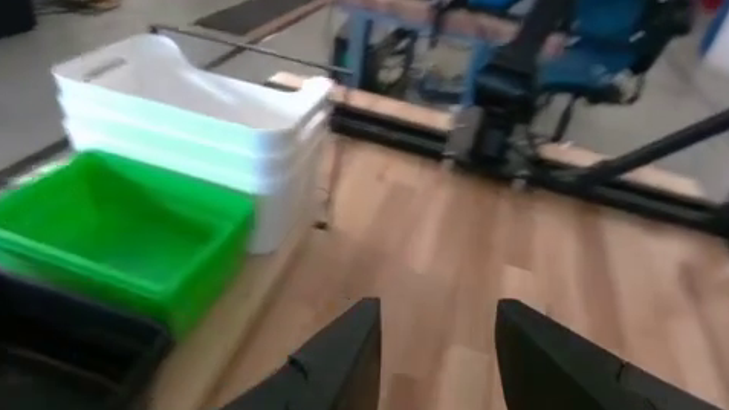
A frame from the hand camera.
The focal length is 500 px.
<question>Farther one, pixel (100,39) or pixel (483,205)? Format: JSON</question>
<answer>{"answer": "pixel (100,39)"}</answer>
<question>Farther one, pixel (485,348) or pixel (312,386)? Format: JSON</question>
<answer>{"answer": "pixel (485,348)"}</answer>
<question>Farther one, pixel (263,115) or pixel (130,118)? Format: JSON</question>
<answer>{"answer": "pixel (263,115)"}</answer>
<question>More than 50 cm between the camera and pixel (336,167)? Format: JSON</question>
<answer>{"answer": true}</answer>
